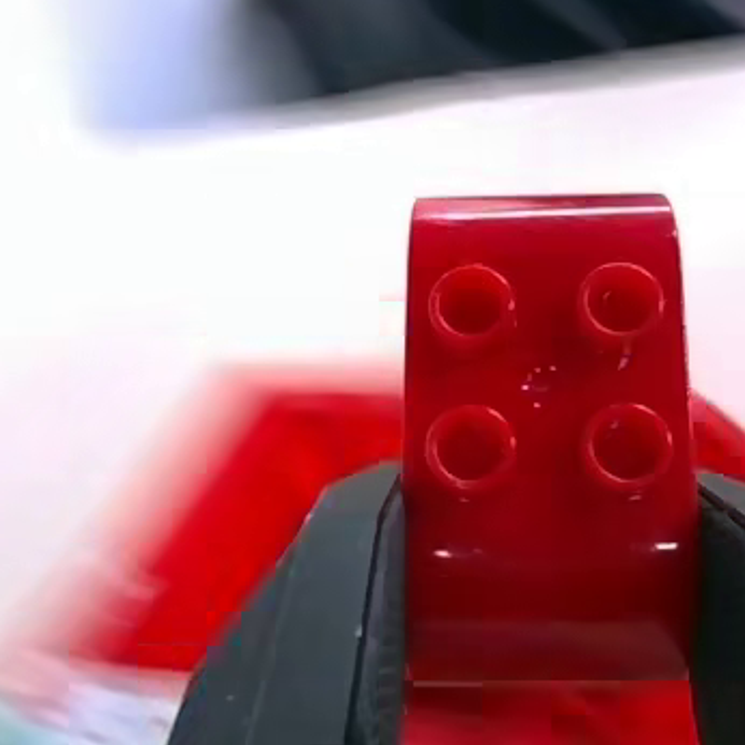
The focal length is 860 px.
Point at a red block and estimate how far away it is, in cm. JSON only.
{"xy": [547, 459], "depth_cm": 8.6}
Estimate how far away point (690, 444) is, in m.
0.085
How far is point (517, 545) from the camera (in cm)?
8.5
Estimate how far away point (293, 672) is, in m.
0.062
